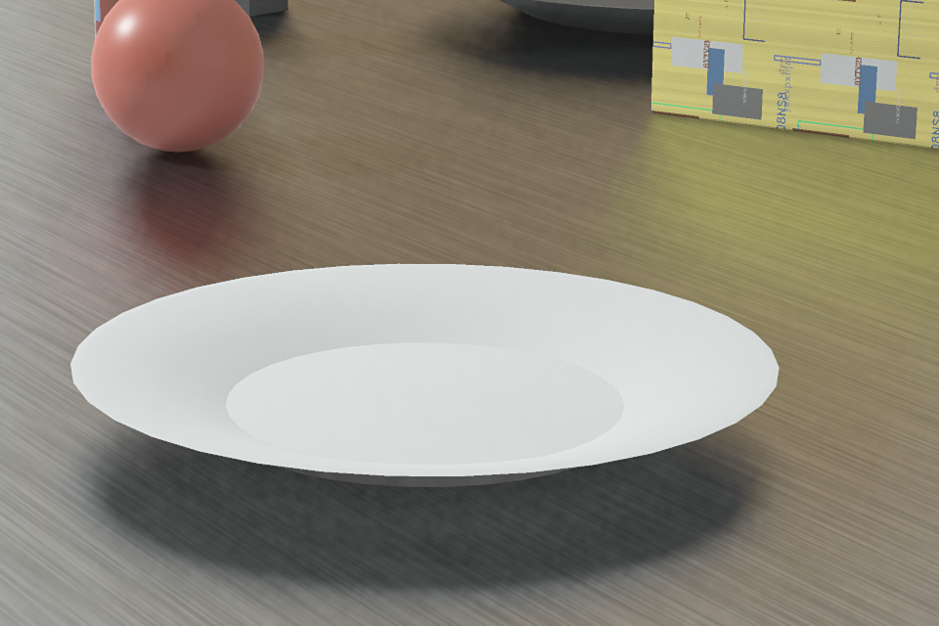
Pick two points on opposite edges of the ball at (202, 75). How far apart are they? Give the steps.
Physical span ≈ 6.5 cm
Edge pixels: (92, 75), (263, 75)
Apparent span = 263 - 92 = 171 px
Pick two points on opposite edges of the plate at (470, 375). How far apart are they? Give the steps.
Physical span ≈ 18.7 cm
Edge pixels: (72, 375), (777, 375)
Apparent span = 777 - 72 = 705 px
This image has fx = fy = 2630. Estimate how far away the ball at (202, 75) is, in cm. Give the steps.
Depth = focal length × physical span / apparent span = 2630 × 6.5 / 171 = 100.0 cm
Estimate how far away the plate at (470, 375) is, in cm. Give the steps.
Depth = focal length × physical span / apparent span = 2630 × 18.7 / 705 = 69.8 cm
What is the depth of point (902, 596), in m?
0.599
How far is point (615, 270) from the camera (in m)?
0.865
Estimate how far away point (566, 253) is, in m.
0.884
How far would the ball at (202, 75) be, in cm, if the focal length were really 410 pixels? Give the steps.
Depth = focal length × physical span / apparent span = 410 × 6.5 / 171 = 15.6 cm
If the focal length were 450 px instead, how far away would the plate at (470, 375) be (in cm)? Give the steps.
Depth = focal length × physical span / apparent span = 450 × 18.7 / 705 = 11.9 cm
